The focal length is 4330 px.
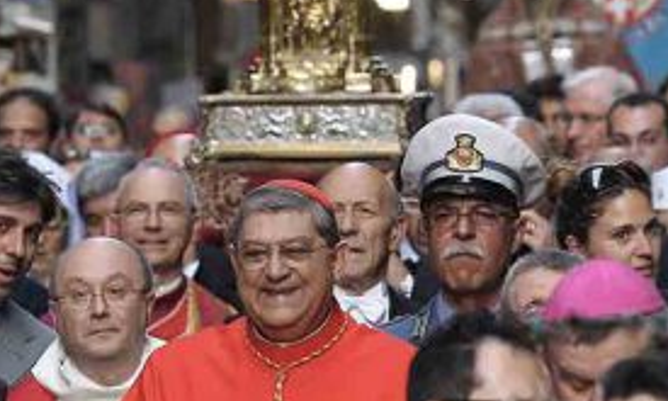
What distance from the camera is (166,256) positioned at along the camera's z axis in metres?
13.5

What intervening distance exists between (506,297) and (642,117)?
5.40 metres

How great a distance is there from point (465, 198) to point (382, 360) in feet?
4.79

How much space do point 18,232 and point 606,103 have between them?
589 centimetres

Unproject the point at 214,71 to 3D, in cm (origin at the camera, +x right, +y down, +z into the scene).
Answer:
(-112, -121, 4057)

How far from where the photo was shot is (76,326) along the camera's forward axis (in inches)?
451

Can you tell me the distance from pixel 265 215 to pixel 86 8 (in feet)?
87.1

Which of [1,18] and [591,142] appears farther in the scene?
[1,18]

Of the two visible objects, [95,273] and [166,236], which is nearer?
[95,273]

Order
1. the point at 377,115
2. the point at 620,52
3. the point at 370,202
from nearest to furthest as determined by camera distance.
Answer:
the point at 370,202 → the point at 377,115 → the point at 620,52

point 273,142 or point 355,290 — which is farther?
point 273,142

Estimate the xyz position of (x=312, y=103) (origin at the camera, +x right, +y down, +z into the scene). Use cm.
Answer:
(-8, -35, 1550)

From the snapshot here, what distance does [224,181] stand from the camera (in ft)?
51.1

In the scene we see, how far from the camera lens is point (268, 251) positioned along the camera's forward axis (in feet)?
33.6

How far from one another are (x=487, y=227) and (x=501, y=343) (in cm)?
322

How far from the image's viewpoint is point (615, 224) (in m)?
12.0

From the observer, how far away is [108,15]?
38333mm

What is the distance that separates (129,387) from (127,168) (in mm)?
4332

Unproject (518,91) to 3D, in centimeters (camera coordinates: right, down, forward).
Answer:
(83, -49, 1955)

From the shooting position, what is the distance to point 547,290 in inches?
408

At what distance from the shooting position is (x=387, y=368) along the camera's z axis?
1037 centimetres

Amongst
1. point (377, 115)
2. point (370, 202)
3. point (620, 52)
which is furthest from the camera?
point (620, 52)

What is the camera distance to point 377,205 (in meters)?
12.8
